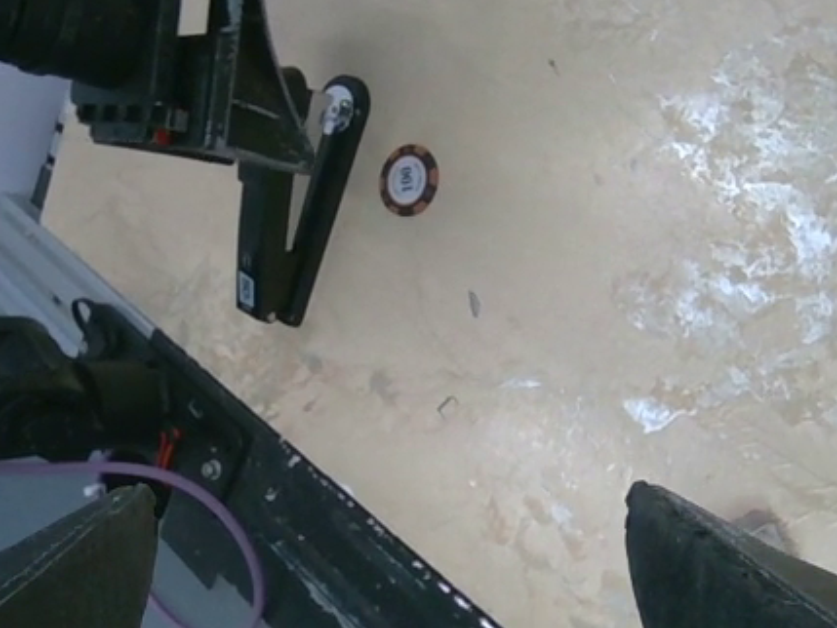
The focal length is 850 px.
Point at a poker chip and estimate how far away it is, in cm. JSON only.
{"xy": [408, 170], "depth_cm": 47.5}
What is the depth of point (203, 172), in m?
0.59
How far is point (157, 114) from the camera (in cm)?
37.7
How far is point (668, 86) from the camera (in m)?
0.38
